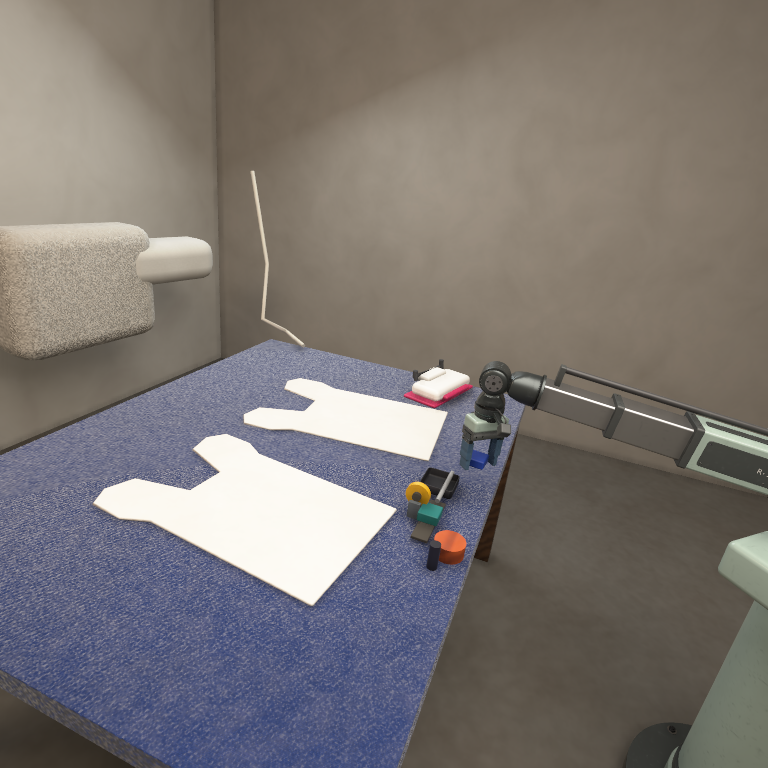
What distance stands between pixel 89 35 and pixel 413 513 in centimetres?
288.1

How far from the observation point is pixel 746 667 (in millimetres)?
1139

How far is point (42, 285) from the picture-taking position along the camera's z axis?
208.4 centimetres

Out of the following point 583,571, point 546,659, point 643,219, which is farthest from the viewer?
point 643,219

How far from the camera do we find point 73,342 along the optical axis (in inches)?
89.46

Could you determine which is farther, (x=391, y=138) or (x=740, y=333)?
(x=391, y=138)

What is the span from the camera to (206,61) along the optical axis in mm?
3277

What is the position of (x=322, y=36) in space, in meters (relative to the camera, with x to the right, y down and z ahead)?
(-0.368, -2.077, 3.044)

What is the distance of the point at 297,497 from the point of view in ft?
4.088

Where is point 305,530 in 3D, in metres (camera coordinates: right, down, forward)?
(-0.175, 0.327, 1.136)

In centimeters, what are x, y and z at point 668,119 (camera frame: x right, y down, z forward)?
(143.0, -133.0, 256.2)

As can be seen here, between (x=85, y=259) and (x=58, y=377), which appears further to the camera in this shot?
(x=58, y=377)

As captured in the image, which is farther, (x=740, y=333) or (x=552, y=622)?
(x=740, y=333)

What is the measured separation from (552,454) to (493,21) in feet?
8.049

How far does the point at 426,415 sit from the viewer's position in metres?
1.755

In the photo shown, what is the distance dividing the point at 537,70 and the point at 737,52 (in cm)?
90.5

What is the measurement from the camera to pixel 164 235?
3.283m

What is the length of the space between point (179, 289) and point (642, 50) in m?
3.035

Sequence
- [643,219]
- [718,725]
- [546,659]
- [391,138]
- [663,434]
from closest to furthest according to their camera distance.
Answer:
[663,434] → [718,725] → [546,659] → [643,219] → [391,138]

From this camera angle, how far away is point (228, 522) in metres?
1.135

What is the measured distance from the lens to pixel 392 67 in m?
2.957

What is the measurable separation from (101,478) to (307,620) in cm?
67.3

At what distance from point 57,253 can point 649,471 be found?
330.5cm
